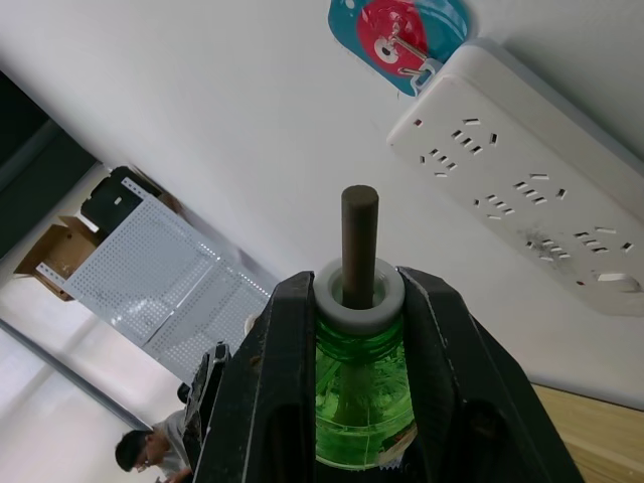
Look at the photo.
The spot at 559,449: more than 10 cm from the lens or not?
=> No.
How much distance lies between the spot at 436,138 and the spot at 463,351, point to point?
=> It's about 17.0 cm.
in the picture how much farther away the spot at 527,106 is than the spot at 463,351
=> Roughly 10.5 cm farther from the camera.
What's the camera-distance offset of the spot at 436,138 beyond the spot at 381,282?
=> The spot at 436,138 sits 12.1 cm further back.
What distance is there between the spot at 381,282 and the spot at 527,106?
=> My estimate is 13.1 cm.
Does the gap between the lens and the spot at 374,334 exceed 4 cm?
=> Yes.
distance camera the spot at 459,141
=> I'd say 20.4 cm.
